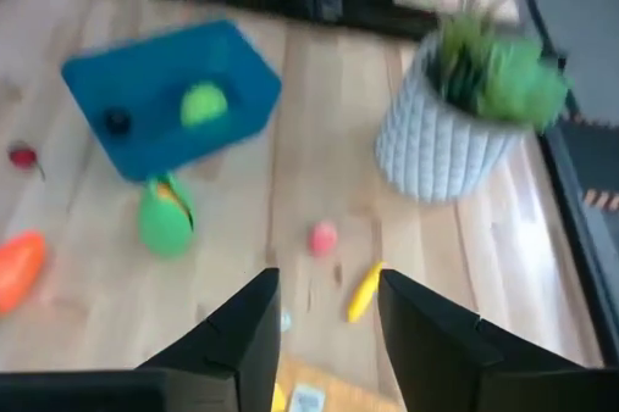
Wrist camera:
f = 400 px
**The green fruit at (166, 220) less wide than 10cm? Write 1 for yes and 0 for no.**
1

**How far from the camera would you say the green fruit at (166, 220) is? [centimeters] Digits only.**
31.0

